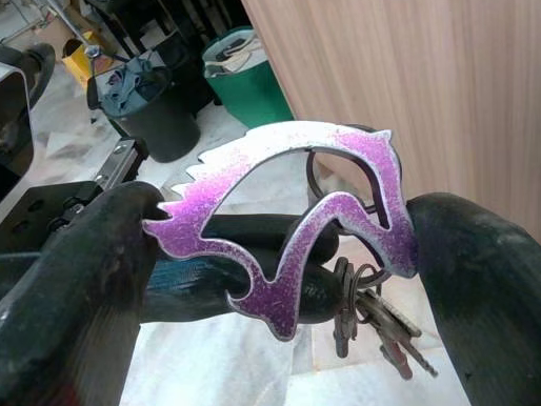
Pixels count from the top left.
Q1. I'm trying to figure out if the surface at (22,129) or the surface at (537,133) is closer to the camera. Which?
A1. the surface at (22,129)

Q2. From the surface at (300,391), how far is the surface at (91,195)? Use cm. No need to be exact.
A2. roughly 88 cm

Q3. Depth reading at the surface at (91,195)? Use cm. No need to be exact.
A3. roughly 15 cm

Q4. Please report the distance between the lens and the surface at (245,139). Use cm. No need to be exact.
A4. roughly 9 cm

Q5. The surface at (244,277): less than 17 cm from camera? Yes or no?
A5. yes

Q6. How far is the surface at (300,391) from me, looking through this camera? Use cm. No need to be exact.
A6. roughly 92 cm

Q7. For this image, determine the depth of the surface at (429,275). Use cm. No need to be exact.
A7. roughly 9 cm

Q8. Find the distance between the surface at (244,277) and the surface at (22,129). Use cm. No need to be exact.
A8. roughly 10 cm

